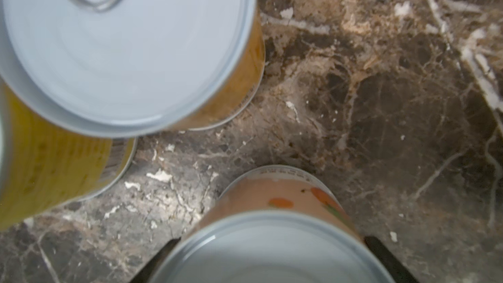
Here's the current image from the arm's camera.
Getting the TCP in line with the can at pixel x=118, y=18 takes 0.041 meters left and 0.083 meters up.
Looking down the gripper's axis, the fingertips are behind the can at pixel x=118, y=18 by 0.007 meters.
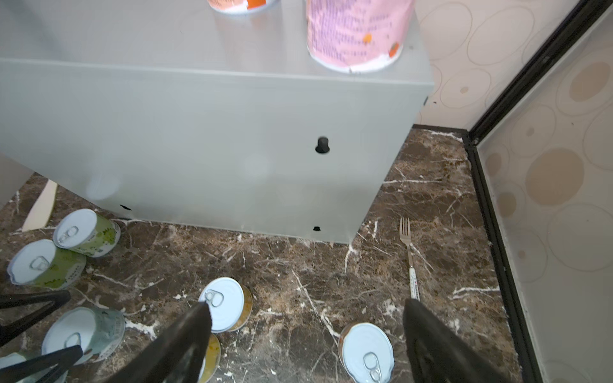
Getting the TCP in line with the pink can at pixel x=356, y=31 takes 0.033 meters right and 0.109 meters up.
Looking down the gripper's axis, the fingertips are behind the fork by 0.320 meters.
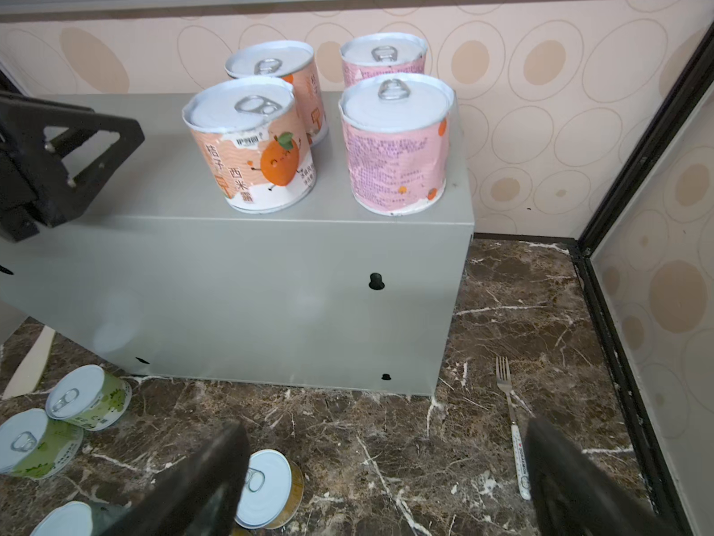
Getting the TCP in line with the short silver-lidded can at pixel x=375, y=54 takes 0.005 meters left and 0.120 meters up.
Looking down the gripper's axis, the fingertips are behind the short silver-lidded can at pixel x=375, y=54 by 0.228 meters.
